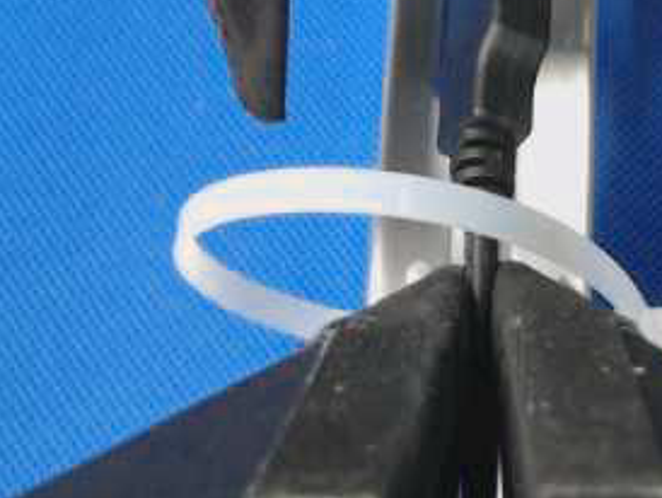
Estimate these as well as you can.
the surface at (160, 18) distance from viewpoint: 254 mm
the surface at (496, 155) camera range: 164 mm
the surface at (496, 44) depth estimate: 162 mm
distance between the surface at (160, 18) and the surface at (496, 44): 103 mm
the surface at (158, 491) camera depth: 84 mm
depth at the surface at (35, 112): 248 mm
distance camera to the surface at (73, 366): 231 mm
sensor-to-surface at (578, 417) distance: 98 mm
